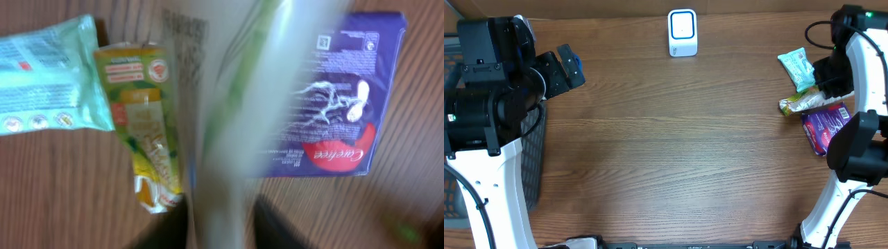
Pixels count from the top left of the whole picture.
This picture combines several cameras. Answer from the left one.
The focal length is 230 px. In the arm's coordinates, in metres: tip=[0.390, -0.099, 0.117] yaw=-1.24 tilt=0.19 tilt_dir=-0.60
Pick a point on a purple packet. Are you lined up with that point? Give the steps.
Purple packet: pixel (347, 91)
Where the gripper would land: (200, 122)
Offset right in the picture ≈ 0.101 m
Offset up in the picture ≈ 0.035 m
Picture right, in the arm's axes = (cos(yaw), sin(yaw)) = (cos(-1.24), sin(-1.24)) = (0.325, -0.946)
Picture up, in the arm's axes = (-sin(yaw), cos(yaw)) = (0.946, 0.325)
Move = offset right · picture right + offset up · picture up = 0.101 · (0.325, -0.946) + 0.035 · (0.946, 0.325) = (0.066, -0.084) m
Target = tip + move = (0.390, -0.099) + (0.066, -0.084) = (0.456, -0.183) m
Length of the move = √(0.066² + (-0.084)²) = 0.107 m
Lined up (within 0.02 m)? 0.107 ≥ 0.02, so no
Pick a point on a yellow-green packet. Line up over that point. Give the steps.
Yellow-green packet: pixel (142, 124)
Where the gripper would land: (200, 122)
Offset right in the picture ≈ -0.042 m
Offset up in the picture ≈ 0.013 m
Picture right, in the arm's axes = (cos(yaw), sin(yaw)) = (cos(-1.24), sin(-1.24)) = (0.325, -0.946)
Picture up, in the arm's axes = (-sin(yaw), cos(yaw)) = (0.946, 0.325)
Move = offset right · picture right + offset up · picture up = -0.042 · (0.325, -0.946) + 0.013 · (0.946, 0.325) = (-0.001, 0.044) m
Target = tip + move = (0.390, -0.099) + (-0.001, 0.044) = (0.389, -0.055) m
Length of the move = √((-0.001)² + 0.044²) = 0.044 m
Lined up before the move (within 0.02 m)? 0.044 ≥ 0.02, so no
